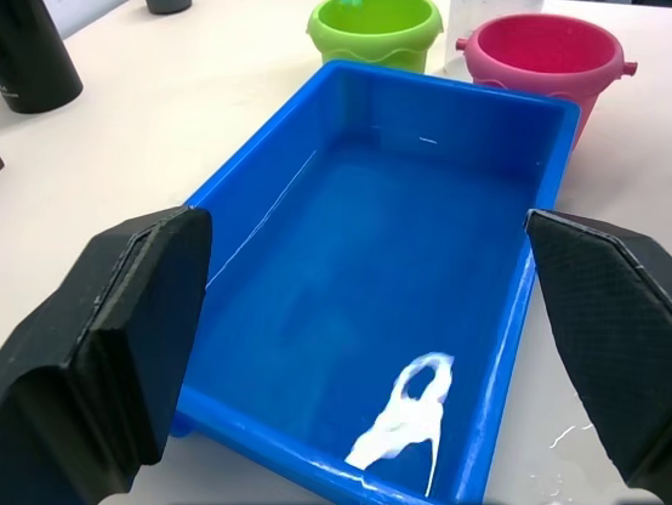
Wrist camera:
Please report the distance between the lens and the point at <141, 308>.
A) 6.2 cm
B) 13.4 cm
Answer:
A) 6.2 cm
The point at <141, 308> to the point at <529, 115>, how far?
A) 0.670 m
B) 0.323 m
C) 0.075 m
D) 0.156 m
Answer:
B) 0.323 m
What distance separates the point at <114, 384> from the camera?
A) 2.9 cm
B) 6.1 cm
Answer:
B) 6.1 cm
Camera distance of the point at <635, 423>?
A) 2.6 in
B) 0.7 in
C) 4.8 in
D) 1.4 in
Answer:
A) 2.6 in
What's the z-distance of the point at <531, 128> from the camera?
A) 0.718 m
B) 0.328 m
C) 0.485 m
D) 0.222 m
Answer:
B) 0.328 m
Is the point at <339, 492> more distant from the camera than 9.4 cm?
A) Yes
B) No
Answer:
A) Yes
